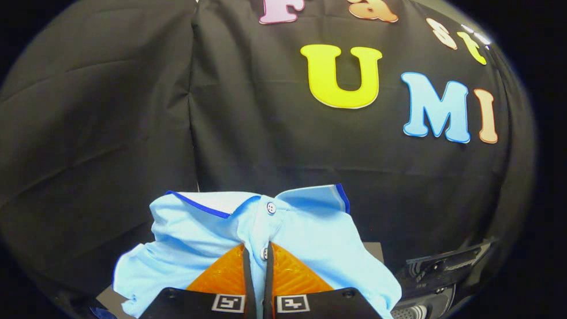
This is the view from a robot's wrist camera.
Is it more than 800 mm from the camera to the black cloth wall at x=119, y=127? Answer in JSON.
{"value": false}
Report the depth value at the point at x=347, y=155. Measure in millimeters. Answer in JSON.
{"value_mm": 693}
What's the camera depth reading for the point at x=223, y=134 in millimeters? Answer in JSON.
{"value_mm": 709}
From where this photo was taken, how far away is the point at x=368, y=112 in millimeters? Answer in JSON.
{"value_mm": 636}
I want to know how far the point at x=107, y=152 is from the camera. Measure in millimeters. Answer in JSON.
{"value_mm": 383}
Give the depth of the point at x=227, y=78 relative to the camera. Measure in millimeters. Answer in JSON.
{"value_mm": 630}
distance camera the point at x=340, y=142
Measure in millimeters. Answer in JSON.
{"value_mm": 687}
